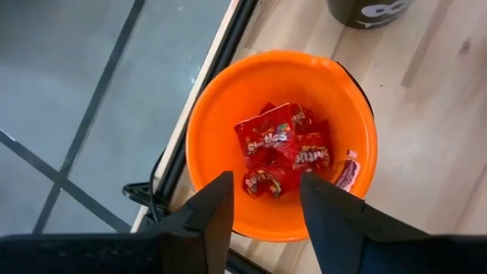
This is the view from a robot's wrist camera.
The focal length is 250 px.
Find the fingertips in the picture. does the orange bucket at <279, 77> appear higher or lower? Higher.
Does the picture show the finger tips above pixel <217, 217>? Yep.
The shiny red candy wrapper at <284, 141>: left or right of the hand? Right.
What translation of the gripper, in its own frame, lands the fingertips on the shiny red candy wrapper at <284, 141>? 32 millimeters to the right, 39 millimeters down and 155 millimeters forward.
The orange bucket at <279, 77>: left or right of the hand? Right.
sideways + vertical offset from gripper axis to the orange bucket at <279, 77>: 23 millimeters to the right and 30 millimeters up.
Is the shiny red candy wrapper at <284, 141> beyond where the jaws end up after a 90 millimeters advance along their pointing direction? Yep.
